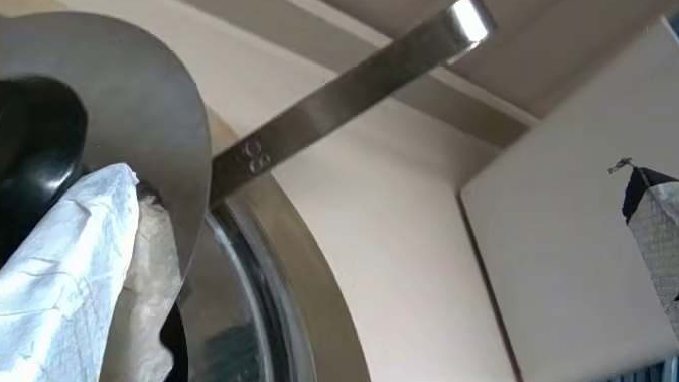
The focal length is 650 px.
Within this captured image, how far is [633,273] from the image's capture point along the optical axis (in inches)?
11.42

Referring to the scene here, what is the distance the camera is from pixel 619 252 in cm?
29.7

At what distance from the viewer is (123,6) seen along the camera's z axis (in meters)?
0.293

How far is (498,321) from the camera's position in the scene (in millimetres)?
334

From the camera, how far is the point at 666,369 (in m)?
0.276

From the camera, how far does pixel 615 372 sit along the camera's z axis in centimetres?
29.2

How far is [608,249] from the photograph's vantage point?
0.988 feet

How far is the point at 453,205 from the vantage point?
36.8cm

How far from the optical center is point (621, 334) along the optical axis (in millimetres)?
287
